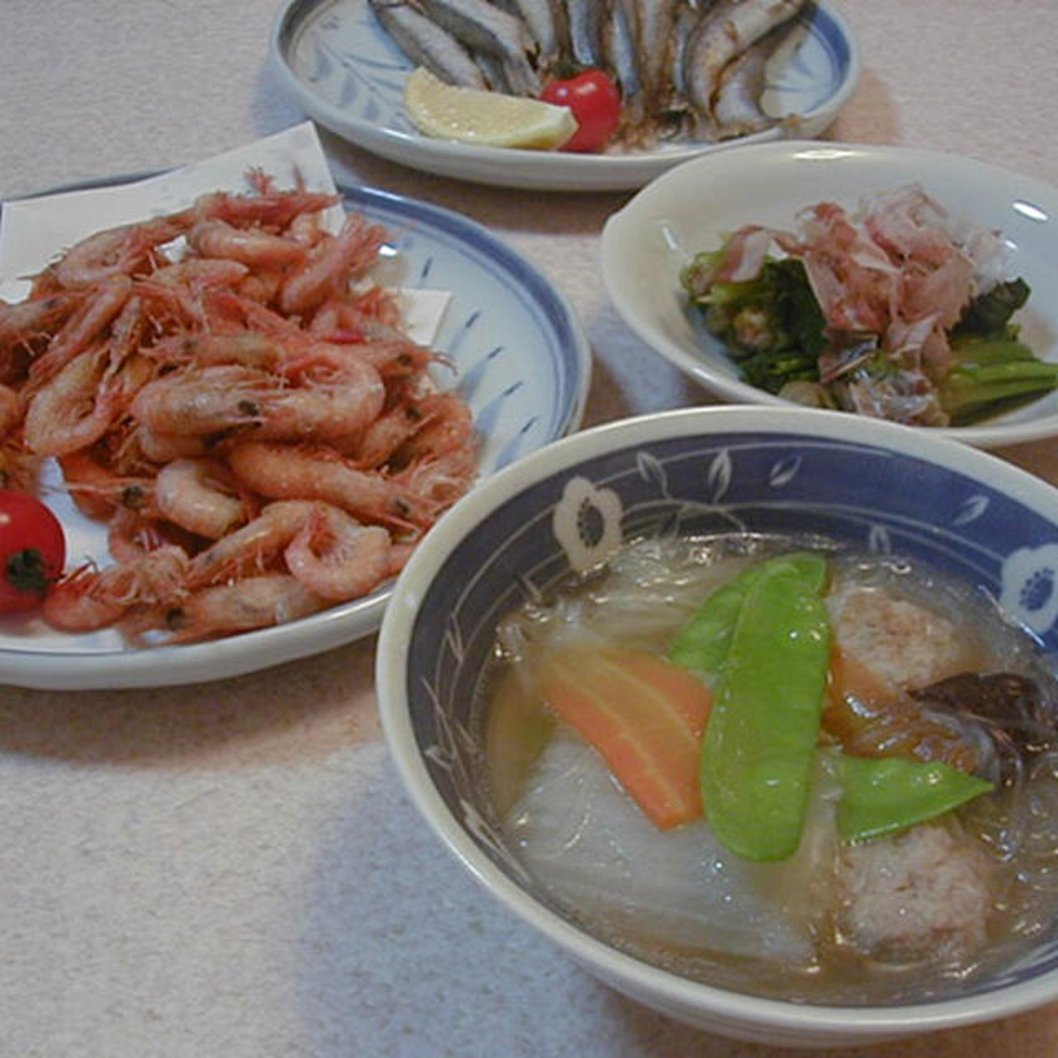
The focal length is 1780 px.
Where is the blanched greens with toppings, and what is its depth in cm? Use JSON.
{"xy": [873, 311], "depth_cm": 46.5}
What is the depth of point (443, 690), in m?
0.335
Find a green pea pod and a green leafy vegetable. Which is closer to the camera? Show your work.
Green pea pod: at (767, 713), depth ~ 33.7 cm
Green leafy vegetable: at (800, 339), depth ~ 47.0 cm
Depths: 33.7 < 47.0
Answer: green pea pod
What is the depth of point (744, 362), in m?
0.474
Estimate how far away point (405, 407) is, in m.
0.461
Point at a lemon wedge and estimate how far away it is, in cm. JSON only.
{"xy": [485, 114], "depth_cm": 57.0}
